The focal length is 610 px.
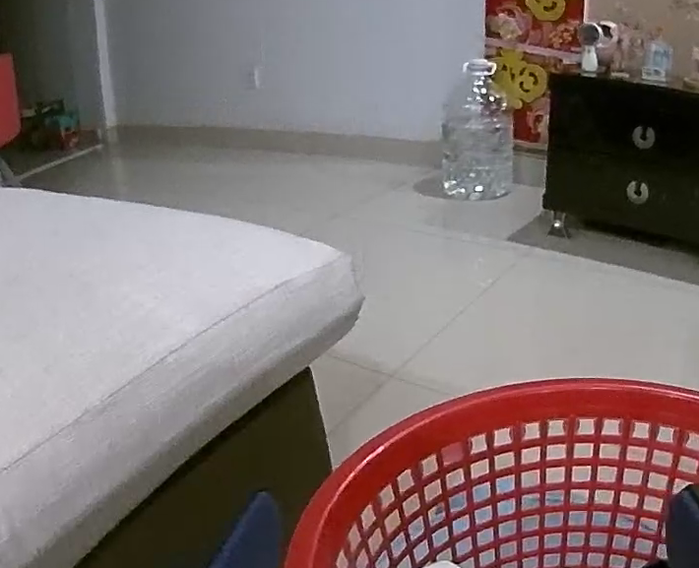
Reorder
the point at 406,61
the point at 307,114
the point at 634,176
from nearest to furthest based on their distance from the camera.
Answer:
the point at 634,176 < the point at 406,61 < the point at 307,114

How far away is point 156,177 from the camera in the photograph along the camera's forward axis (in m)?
2.507

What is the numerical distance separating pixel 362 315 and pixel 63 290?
0.862 m

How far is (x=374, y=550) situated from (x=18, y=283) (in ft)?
1.363

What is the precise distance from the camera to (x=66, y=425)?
314mm

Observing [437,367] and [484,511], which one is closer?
[484,511]

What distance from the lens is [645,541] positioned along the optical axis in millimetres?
244

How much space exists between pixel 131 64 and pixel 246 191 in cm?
160.2

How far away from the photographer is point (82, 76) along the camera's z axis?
11.194ft

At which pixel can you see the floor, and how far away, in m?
[519, 317], 1.208 m

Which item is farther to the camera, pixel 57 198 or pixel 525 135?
pixel 525 135

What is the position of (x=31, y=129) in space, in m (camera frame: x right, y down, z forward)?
(-2.236, -1.084, 3.710)

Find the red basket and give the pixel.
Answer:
[598,435]

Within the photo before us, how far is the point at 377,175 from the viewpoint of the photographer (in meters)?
2.147

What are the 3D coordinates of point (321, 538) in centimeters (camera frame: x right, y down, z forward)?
(-1.1, 8.1, 18.4)

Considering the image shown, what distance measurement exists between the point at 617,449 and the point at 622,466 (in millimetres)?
11

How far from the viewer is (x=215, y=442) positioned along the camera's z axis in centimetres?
43.7

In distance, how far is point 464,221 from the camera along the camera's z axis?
1.692 m

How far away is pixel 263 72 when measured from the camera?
2567 mm
